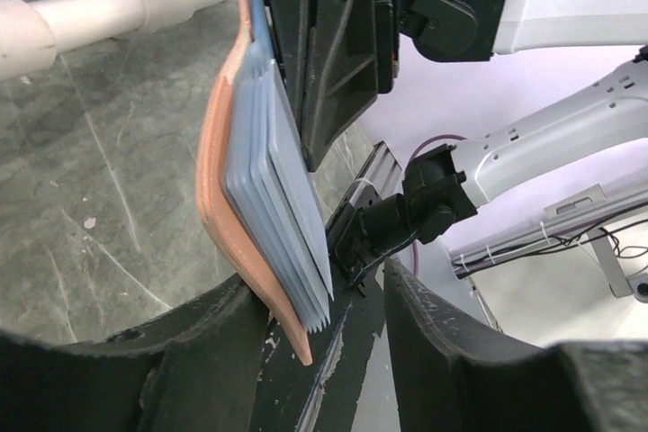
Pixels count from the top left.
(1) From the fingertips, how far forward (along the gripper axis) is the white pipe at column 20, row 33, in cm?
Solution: 9 centimeters
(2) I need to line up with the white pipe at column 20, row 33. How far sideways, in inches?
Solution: 6 inches left
